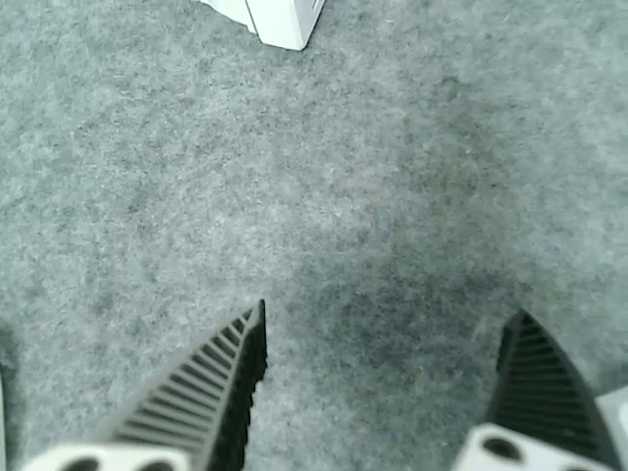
camera-to-spot at pixel <444, 354> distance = 13.6 centimeters.
estimated depth of the spot at pixel <420, 197> = 13.7 centimeters.
the spot at pixel <428, 108> distance from viewpoint = 13.7 centimeters.
distance to the spot at pixel <25, 140> minus distance to the spot at pixel <204, 400> = 6.6 centimeters.
sensor-to-spot at pixel <149, 303> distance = 14.9 centimeters.
